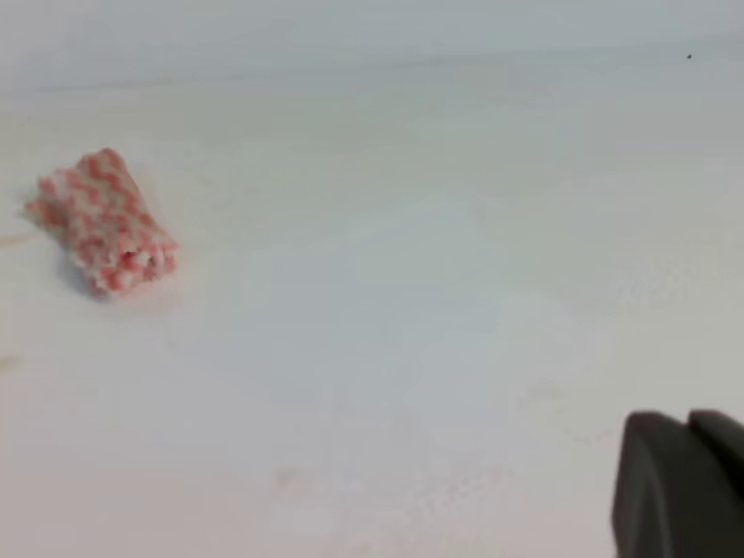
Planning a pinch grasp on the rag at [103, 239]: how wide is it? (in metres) 0.048
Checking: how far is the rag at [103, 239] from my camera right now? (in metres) 0.409
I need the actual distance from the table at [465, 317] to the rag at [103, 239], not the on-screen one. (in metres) 0.184
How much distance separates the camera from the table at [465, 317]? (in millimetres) 405
